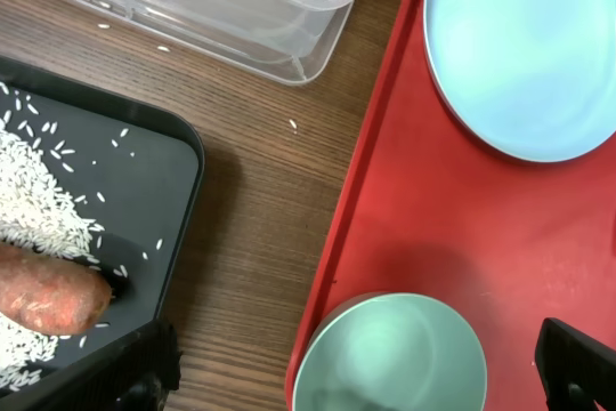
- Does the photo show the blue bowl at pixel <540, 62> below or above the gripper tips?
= above
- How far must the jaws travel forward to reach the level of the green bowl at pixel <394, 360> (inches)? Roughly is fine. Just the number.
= 5
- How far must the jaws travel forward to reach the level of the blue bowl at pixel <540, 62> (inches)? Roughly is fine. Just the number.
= 9
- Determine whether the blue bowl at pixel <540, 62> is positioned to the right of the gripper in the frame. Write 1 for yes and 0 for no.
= 1
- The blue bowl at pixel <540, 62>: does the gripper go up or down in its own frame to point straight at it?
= up
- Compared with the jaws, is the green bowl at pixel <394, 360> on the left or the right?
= right
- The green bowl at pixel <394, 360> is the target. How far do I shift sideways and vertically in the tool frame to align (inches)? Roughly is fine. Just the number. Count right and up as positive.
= 1, -5
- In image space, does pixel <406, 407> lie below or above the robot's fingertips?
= below
